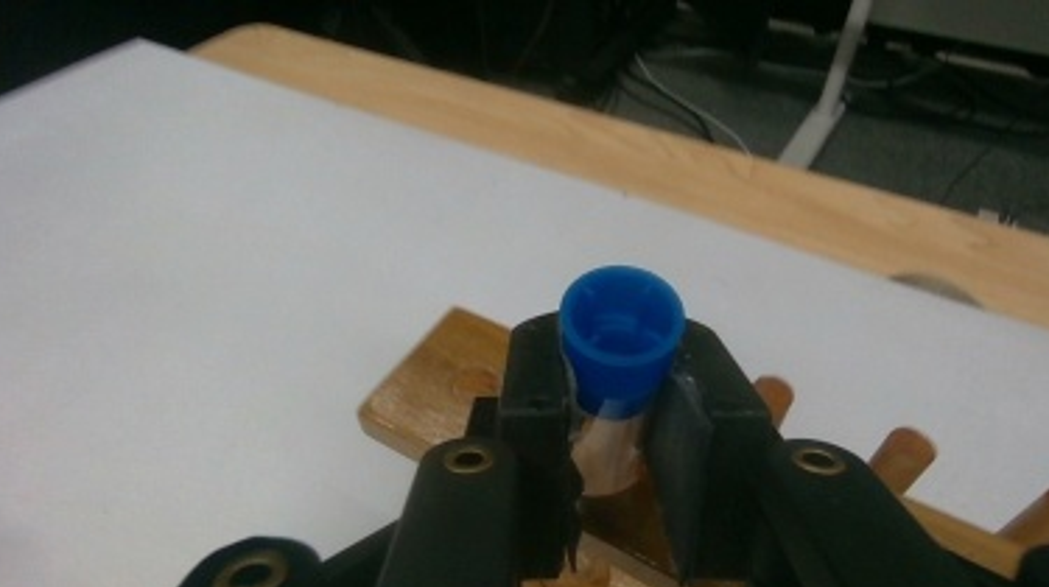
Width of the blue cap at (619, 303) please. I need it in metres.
roughly 0.013 metres
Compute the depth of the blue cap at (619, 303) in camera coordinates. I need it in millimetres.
roughly 74 millimetres
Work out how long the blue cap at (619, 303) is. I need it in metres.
roughly 0.019 metres
